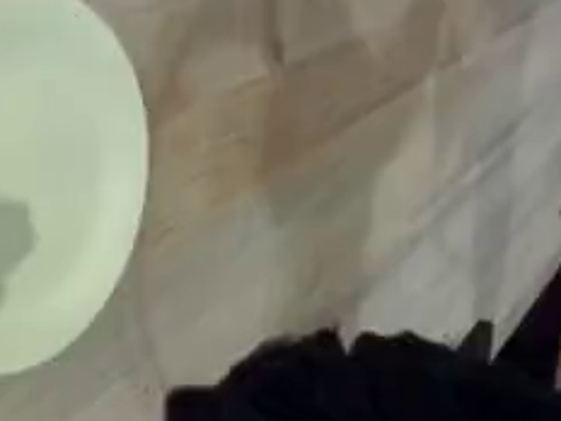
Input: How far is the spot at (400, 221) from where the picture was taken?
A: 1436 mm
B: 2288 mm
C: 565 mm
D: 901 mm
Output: C: 565 mm
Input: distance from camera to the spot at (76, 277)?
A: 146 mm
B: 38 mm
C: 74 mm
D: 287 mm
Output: D: 287 mm
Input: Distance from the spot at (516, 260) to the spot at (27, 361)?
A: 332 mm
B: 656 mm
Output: B: 656 mm
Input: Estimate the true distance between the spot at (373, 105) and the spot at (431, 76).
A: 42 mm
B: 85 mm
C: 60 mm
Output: B: 85 mm
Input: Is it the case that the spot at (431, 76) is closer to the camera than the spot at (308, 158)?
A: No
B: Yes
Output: A: No
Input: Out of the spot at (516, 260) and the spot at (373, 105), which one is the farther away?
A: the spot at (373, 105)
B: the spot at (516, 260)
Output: B: the spot at (516, 260)
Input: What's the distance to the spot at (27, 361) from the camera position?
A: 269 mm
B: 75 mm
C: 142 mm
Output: A: 269 mm
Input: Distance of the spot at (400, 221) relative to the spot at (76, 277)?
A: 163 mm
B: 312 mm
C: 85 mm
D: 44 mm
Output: B: 312 mm
